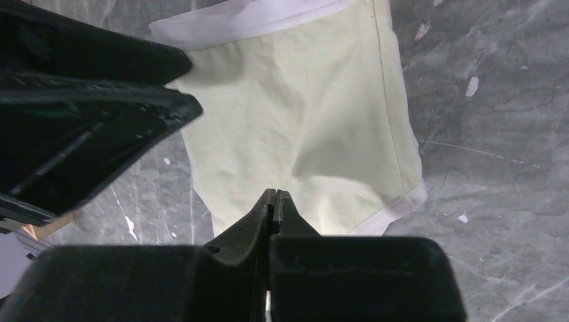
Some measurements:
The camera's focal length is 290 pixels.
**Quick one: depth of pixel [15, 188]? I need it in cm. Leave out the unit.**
11.2

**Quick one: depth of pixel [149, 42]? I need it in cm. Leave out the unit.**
14.6

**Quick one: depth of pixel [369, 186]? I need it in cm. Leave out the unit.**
14.4

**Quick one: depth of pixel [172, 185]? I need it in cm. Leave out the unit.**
26.5

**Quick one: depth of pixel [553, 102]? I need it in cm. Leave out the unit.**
11.2

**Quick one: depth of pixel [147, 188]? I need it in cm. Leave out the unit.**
28.9

